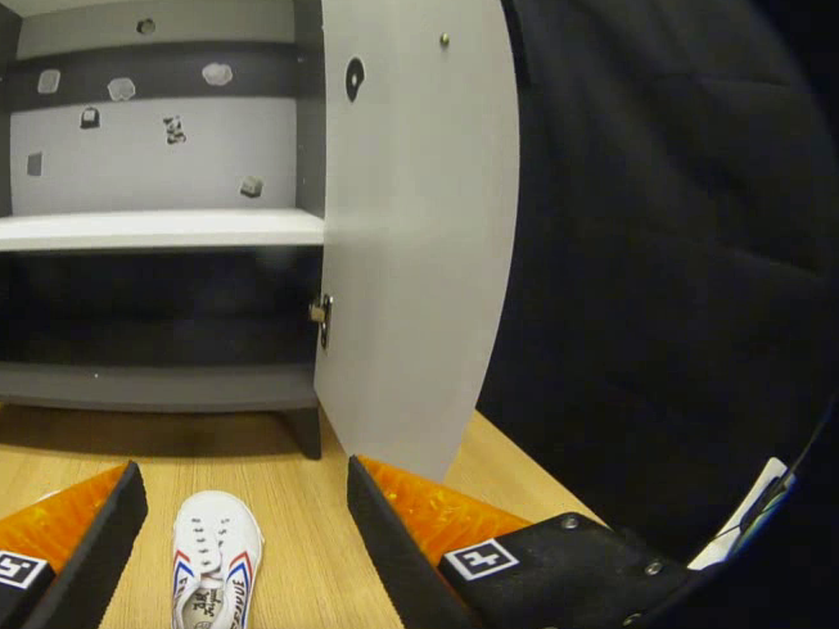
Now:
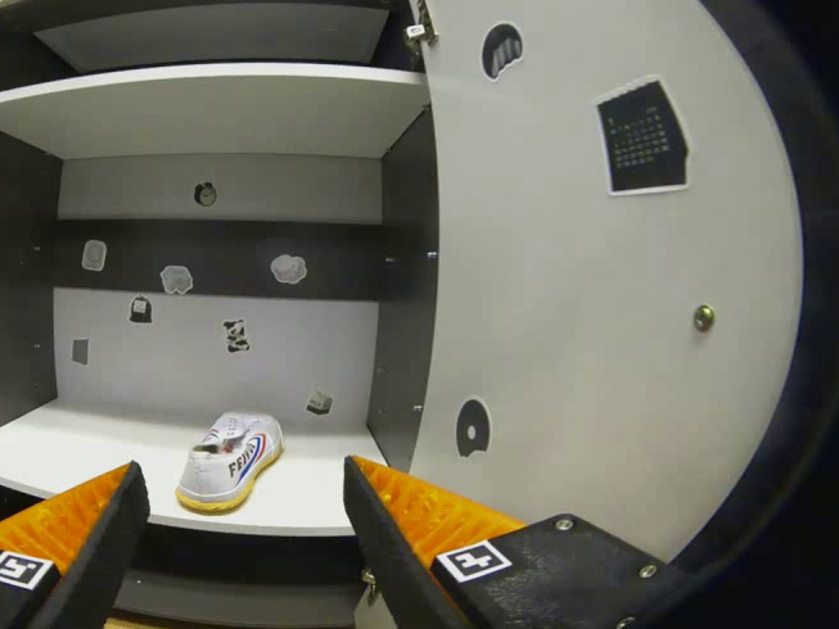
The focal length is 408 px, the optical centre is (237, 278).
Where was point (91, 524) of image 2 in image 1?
on the gripper
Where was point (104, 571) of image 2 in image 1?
on the gripper
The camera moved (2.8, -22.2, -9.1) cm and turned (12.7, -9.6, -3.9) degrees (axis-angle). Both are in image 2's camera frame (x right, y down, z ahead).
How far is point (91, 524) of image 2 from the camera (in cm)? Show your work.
In image 1: it moves with the camera, so can't triangulate
Depth ≈ 9.9 cm
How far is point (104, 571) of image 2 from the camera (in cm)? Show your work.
In image 1: it moves with the camera, so can't triangulate
Depth ≈ 8.5 cm
